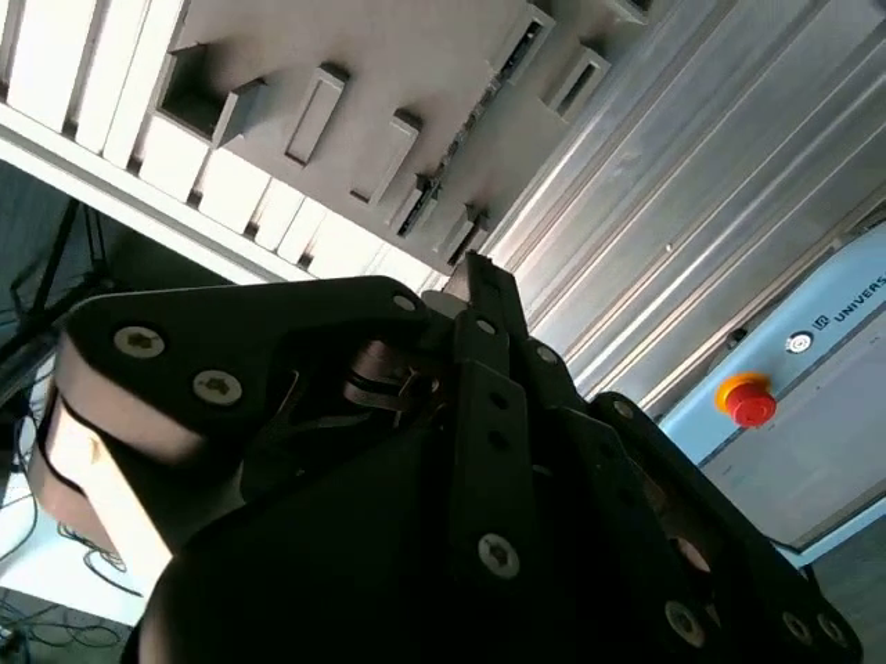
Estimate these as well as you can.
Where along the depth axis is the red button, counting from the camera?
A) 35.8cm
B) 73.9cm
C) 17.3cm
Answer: A) 35.8cm
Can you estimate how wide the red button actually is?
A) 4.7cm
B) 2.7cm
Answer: B) 2.7cm
